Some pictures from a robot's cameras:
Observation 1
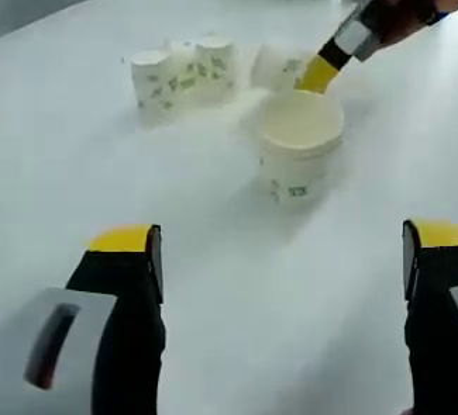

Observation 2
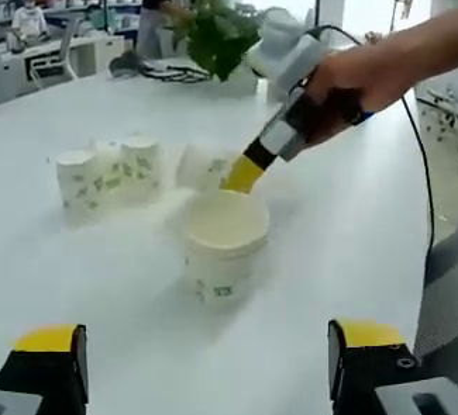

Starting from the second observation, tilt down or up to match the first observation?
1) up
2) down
2) down

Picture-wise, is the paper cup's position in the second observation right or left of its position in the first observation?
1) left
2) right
1) left

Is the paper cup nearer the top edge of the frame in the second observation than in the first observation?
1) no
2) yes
1) no

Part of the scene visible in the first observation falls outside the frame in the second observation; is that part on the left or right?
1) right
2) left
2) left

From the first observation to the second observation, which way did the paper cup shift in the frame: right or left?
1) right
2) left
2) left

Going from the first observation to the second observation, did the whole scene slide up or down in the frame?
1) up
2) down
2) down

